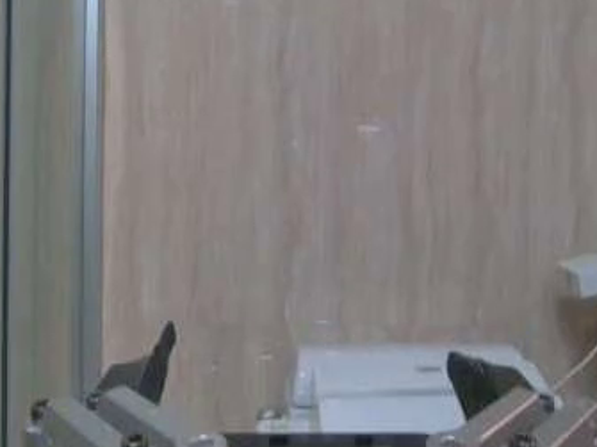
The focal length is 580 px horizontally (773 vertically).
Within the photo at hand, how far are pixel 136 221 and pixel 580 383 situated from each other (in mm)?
953

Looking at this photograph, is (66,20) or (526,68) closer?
(66,20)

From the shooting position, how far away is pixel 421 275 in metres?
1.206

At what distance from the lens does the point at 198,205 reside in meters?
1.138

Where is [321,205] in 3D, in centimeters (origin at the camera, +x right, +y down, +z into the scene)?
(4.5, -2.7, 117.1)

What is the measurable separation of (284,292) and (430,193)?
339mm

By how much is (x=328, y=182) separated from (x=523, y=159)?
0.423 metres

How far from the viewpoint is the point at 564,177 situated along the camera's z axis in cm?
124.8

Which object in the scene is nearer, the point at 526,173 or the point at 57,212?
the point at 57,212

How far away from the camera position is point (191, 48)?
1125mm

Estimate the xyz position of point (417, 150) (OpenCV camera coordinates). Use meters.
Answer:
(0.244, -0.113, 1.197)

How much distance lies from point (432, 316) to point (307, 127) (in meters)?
0.391

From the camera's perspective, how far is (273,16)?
3.756ft

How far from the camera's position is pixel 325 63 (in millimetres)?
1163

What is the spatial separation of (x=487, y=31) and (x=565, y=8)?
18.1 centimetres

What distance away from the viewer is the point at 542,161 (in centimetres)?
124.0

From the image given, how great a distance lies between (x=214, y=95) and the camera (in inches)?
44.67

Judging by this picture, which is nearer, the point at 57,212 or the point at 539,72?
the point at 57,212

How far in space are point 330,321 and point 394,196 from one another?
0.231 m

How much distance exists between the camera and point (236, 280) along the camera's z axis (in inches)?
45.54

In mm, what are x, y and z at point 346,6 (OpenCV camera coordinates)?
(96, -331, 1165)
